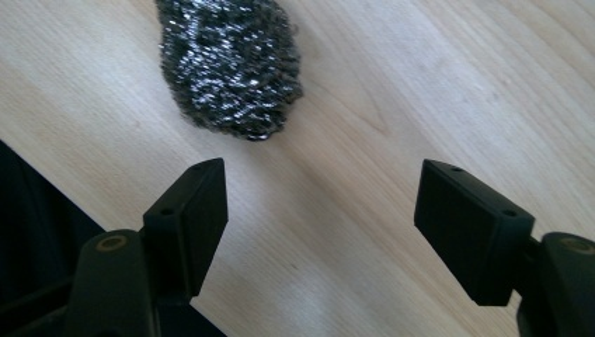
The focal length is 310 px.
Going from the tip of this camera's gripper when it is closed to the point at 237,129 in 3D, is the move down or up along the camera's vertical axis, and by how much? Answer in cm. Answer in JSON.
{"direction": "up", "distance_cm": 2.1}

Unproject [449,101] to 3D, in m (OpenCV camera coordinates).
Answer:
(0.073, -0.032, 0.145)

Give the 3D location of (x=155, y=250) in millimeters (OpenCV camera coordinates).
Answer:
(-32, 18, 68)

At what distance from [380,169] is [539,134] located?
0.259 feet

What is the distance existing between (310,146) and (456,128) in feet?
0.233

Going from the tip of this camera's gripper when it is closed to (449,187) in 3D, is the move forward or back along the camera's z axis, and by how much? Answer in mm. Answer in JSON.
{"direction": "back", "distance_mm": 28}

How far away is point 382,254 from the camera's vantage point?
154mm

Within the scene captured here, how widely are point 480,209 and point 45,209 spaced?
0.195 meters

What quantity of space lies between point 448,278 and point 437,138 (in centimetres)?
7.3

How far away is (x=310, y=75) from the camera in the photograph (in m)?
0.143

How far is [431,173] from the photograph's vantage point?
9.4cm

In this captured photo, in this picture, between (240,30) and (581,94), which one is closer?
(240,30)

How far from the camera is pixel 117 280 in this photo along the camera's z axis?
0.055 m

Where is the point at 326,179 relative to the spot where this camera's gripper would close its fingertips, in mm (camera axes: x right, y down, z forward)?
(5, -1, 37)

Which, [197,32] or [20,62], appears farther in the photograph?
[20,62]

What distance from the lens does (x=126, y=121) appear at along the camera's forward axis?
145 mm

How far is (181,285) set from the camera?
7.0 cm

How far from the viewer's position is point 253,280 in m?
0.155

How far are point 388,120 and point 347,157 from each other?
0.026 m

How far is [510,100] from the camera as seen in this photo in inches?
5.70

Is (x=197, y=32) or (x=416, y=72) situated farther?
(x=416, y=72)

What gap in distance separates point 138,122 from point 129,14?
49mm

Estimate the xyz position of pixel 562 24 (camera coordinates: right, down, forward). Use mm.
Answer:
(122, -66, 140)

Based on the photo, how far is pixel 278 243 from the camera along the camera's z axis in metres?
0.153

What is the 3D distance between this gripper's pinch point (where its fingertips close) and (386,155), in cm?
5.1
